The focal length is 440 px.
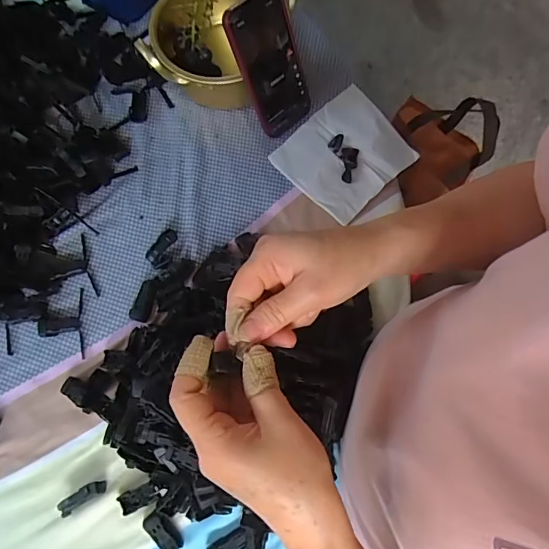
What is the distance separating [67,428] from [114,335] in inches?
4.39

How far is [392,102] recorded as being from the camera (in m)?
1.59

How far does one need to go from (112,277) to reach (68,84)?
0.865 ft

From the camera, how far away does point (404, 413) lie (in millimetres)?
271

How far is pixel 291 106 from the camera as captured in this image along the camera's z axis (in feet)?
1.93

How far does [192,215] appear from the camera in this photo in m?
0.57

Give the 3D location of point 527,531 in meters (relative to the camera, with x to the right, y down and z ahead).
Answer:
(0.093, 0.095, 0.160)

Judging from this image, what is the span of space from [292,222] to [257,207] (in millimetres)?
52

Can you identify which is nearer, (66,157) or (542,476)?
(542,476)

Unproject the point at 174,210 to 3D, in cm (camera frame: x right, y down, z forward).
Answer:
(-12.7, -8.1, 56.9)

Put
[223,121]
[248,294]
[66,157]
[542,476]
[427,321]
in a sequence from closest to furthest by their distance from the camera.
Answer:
1. [542,476]
2. [248,294]
3. [427,321]
4. [66,157]
5. [223,121]

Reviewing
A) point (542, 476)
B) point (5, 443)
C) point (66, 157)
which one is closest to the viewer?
point (542, 476)

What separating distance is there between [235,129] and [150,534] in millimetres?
495

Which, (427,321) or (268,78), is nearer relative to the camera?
(427,321)

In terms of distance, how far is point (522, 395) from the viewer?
0.636ft

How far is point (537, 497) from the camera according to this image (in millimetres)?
166

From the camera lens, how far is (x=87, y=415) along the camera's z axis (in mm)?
491

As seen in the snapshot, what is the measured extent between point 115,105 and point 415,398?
0.55 meters

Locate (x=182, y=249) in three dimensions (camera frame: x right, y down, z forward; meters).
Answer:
(-0.113, -0.031, 0.546)

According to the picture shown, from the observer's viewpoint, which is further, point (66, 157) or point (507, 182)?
point (66, 157)

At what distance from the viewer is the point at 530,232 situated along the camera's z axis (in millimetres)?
331

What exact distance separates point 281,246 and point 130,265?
12.87 inches

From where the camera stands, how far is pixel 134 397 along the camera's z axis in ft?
1.48
